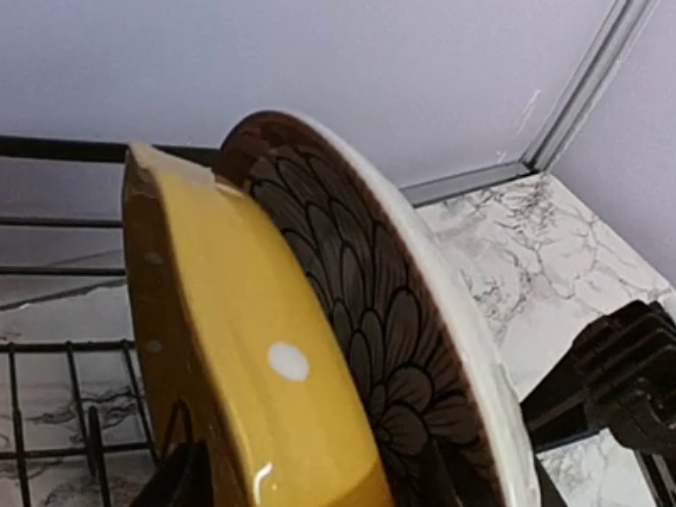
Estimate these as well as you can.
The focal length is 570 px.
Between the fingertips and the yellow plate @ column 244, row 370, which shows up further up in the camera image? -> the yellow plate @ column 244, row 370
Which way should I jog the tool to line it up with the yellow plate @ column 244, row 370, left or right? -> left
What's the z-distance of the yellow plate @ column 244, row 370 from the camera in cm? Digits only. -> 7.9
